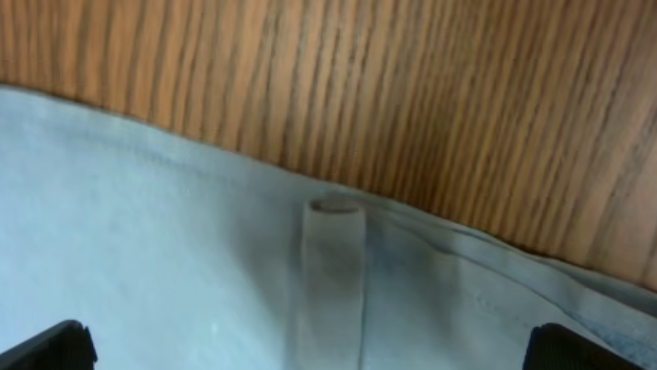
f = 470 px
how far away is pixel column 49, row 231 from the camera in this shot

around 16.6cm

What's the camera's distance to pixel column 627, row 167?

around 12.0cm

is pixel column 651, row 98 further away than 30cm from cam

nope

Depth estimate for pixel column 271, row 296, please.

around 15.3cm

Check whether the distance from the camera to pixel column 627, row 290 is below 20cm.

yep

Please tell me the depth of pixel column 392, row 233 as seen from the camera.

around 13.8cm

